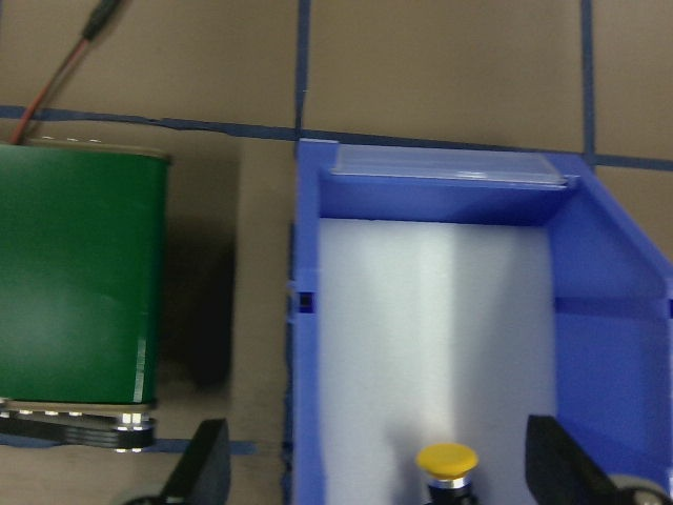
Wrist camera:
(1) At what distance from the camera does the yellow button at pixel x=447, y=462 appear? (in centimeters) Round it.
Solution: 31
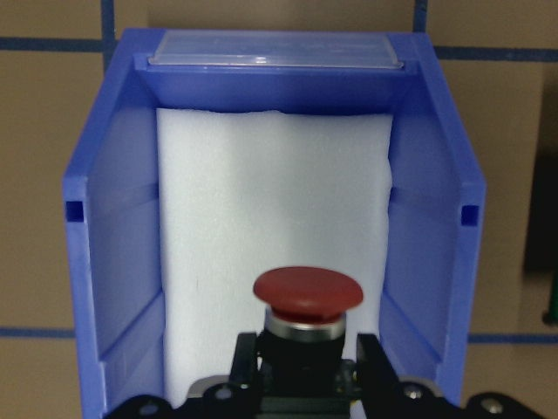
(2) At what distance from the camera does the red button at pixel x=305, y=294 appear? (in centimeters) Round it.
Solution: 15
